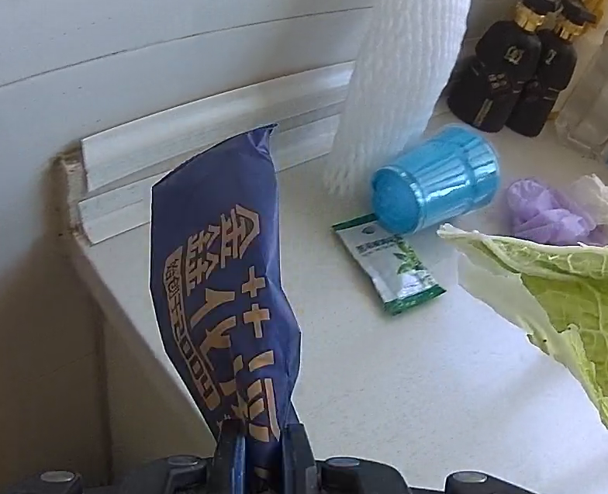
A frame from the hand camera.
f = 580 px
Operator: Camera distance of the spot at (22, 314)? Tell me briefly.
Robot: 31.7 cm.
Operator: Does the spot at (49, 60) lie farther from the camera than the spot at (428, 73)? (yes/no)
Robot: no
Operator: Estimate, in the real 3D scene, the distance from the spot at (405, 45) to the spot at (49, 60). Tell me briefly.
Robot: Approximately 20.5 cm.
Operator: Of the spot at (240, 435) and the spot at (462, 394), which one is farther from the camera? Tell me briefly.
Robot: The spot at (462, 394), I'd say.
